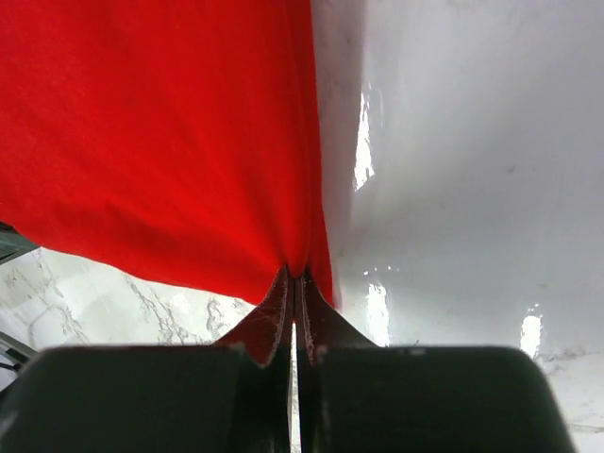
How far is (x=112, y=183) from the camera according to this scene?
0.181 meters

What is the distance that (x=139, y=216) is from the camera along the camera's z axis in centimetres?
18.7

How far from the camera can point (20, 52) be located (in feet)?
0.517

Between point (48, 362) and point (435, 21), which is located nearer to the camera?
point (48, 362)

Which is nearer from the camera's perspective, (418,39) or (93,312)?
(418,39)

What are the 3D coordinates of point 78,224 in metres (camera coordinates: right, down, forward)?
(-0.128, -0.002, 0.212)

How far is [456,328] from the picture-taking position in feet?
0.444

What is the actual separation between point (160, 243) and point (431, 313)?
13.4cm

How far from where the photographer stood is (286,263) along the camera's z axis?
0.147 meters

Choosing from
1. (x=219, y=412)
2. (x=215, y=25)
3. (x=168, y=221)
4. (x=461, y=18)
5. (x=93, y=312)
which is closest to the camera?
(x=219, y=412)

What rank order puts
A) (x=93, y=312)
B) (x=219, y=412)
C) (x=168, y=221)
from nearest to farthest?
(x=219, y=412) < (x=168, y=221) < (x=93, y=312)

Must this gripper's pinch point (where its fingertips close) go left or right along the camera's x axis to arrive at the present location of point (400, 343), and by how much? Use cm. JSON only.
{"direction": "right", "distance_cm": 4.4}

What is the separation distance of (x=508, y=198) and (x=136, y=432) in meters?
0.106

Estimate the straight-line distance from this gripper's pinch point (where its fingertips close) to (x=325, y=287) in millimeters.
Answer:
13

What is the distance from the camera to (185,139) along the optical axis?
14.5 cm

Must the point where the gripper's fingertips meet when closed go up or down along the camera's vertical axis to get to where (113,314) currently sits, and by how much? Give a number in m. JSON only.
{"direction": "down", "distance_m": 0.051}

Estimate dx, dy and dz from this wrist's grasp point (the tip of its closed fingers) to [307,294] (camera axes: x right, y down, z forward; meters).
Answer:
(0.004, 0.000, -0.035)

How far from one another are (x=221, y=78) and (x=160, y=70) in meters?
0.028

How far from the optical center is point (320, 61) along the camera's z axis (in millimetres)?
110

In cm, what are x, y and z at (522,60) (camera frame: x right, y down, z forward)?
(5.2, -3.9, 8.6)

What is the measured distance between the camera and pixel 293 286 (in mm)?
125

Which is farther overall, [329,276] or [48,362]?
[329,276]

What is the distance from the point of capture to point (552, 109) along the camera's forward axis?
88 mm

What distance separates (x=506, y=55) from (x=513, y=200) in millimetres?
39

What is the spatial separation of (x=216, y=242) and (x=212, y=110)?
0.062m

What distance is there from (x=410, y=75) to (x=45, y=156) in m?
0.188

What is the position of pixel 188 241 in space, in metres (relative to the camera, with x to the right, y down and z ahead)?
(-0.054, 0.007, 0.180)
